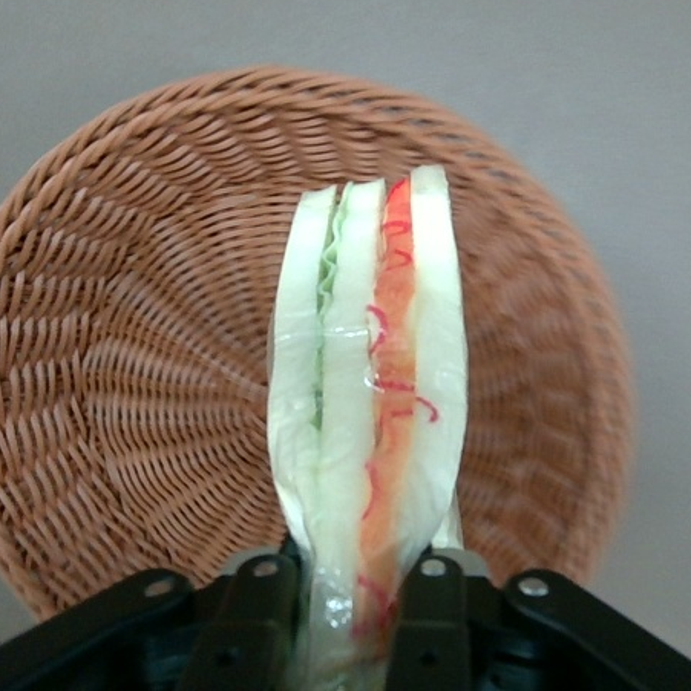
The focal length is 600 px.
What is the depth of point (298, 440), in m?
0.131
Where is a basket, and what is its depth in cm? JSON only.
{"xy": [103, 356], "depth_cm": 29.2}
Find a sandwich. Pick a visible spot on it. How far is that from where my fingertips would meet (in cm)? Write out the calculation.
Where the fingertips would meet: pixel (367, 521), depth ≈ 16.3 cm
Sandwich: pixel (371, 402), depth ≈ 13.3 cm
Ahead = object depth - fingertip depth = 13.3 - 16.3 = -3.0 cm
Right of the fingertips ≈ 0.3 cm
Down from the fingertips ≈ -3.7 cm
Total distance = √(ahead² + right² + down²) = √((-3.0)² + 0.3² + (-3.7)²) = 4.8 cm
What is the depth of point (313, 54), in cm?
27.8
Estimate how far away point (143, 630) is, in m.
0.101
